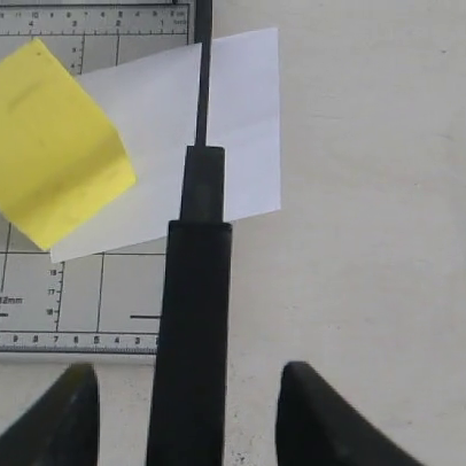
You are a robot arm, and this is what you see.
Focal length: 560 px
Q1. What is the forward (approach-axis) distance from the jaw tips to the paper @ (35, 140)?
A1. About 14.3 centimetres

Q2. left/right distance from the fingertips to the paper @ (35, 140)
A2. Left: 6.5 centimetres

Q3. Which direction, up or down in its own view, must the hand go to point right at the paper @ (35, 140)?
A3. Up

